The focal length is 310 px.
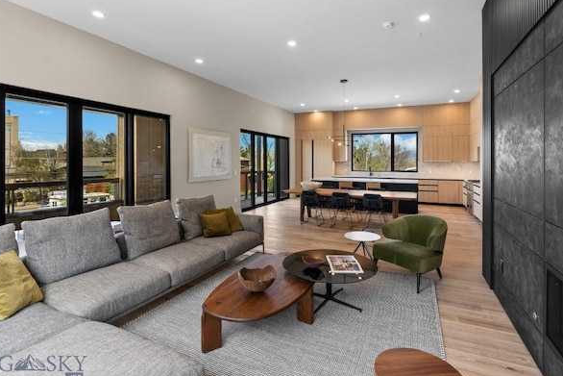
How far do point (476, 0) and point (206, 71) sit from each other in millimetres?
4572

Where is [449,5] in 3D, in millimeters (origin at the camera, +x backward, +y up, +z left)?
(-3610, 2149, -1970)

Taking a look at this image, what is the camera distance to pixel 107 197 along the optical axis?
497 cm

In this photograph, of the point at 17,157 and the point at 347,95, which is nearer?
the point at 17,157

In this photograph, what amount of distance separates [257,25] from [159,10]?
122cm

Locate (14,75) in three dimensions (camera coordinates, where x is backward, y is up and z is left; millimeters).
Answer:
(-3549, 1322, 3136)

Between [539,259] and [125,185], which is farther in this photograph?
[125,185]

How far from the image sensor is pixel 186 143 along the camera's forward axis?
623 centimetres

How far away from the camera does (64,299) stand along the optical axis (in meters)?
2.29

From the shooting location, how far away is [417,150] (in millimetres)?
10076

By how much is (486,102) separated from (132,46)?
16.5 feet

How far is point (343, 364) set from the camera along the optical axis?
215 cm

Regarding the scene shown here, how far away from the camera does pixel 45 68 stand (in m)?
3.84

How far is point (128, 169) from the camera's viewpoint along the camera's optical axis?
5251mm

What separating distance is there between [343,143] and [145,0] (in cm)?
813

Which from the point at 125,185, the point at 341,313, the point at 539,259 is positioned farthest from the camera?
the point at 125,185

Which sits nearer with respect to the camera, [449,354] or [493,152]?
[449,354]

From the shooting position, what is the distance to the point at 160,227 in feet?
11.8

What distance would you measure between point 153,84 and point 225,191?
2997 mm

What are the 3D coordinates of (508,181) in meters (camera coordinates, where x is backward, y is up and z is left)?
(-2.84, 0.06, -2.08)

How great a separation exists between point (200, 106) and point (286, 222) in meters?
3.21

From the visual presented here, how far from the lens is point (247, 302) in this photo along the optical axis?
2.38 meters

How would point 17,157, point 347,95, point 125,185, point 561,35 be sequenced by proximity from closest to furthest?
point 561,35, point 17,157, point 125,185, point 347,95
